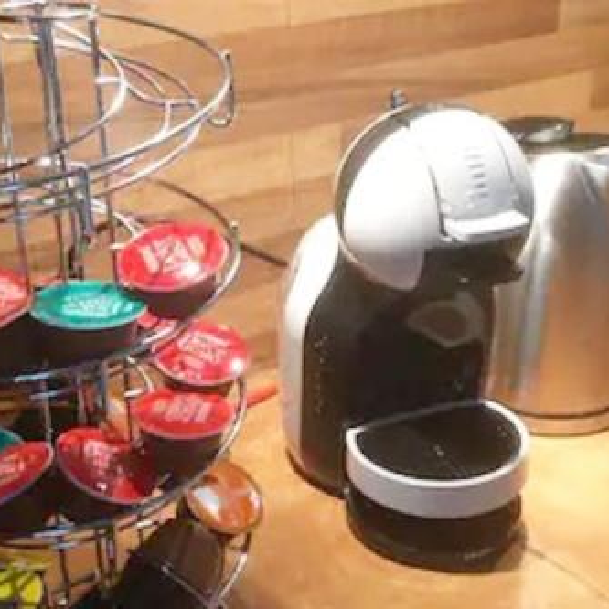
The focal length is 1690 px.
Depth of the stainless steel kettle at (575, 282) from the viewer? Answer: 1.14 meters
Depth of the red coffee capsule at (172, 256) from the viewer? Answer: 0.91 meters
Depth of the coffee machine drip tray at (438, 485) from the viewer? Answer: 1.03 meters
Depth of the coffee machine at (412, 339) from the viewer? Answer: 1.07 meters
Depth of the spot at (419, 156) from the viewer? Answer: 1.01 meters
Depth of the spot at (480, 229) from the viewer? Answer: 1.00 meters
